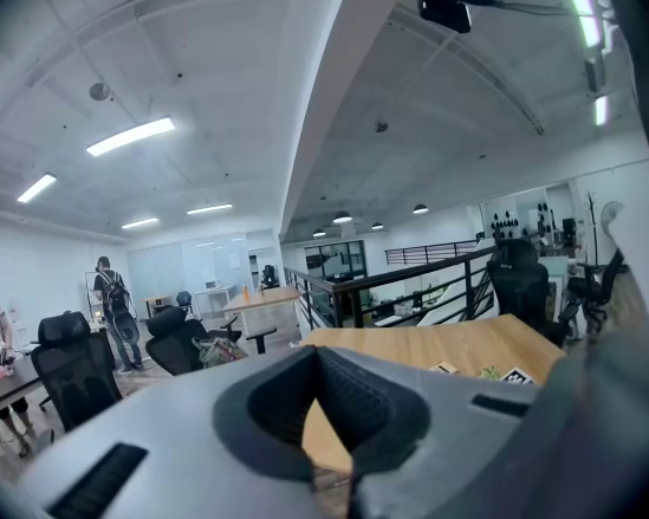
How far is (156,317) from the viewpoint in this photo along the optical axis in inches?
33.95

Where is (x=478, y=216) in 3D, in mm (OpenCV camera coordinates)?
(5153, -1405, 4860)

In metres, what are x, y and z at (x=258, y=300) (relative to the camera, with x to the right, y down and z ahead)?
(-0.875, 0.553, 2.246)

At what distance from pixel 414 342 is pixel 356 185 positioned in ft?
18.738

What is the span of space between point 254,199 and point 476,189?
683.7 centimetres

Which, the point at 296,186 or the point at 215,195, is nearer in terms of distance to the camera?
the point at 296,186

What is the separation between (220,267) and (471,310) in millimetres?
5605

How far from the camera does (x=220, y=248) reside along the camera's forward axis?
4.785m

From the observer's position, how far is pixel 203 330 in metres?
1.141

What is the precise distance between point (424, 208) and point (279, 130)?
493.0 centimetres

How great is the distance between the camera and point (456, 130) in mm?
2934

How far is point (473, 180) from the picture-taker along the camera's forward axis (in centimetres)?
423.3

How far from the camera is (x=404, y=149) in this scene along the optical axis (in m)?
3.778

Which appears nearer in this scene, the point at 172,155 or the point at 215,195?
the point at 172,155

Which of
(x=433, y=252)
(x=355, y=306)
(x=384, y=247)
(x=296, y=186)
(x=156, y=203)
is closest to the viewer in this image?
(x=355, y=306)

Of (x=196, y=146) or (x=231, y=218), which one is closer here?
(x=196, y=146)

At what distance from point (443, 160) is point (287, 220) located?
4804 millimetres

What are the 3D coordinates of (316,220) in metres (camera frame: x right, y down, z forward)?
(-0.309, -1.478, 6.626)

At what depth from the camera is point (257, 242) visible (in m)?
5.506

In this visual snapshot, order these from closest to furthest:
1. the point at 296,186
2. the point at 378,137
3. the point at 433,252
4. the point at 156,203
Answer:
1. the point at 296,186
2. the point at 378,137
3. the point at 156,203
4. the point at 433,252

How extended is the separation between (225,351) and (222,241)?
458.8cm

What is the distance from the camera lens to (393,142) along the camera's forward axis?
346.7 cm

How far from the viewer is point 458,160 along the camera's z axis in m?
4.254
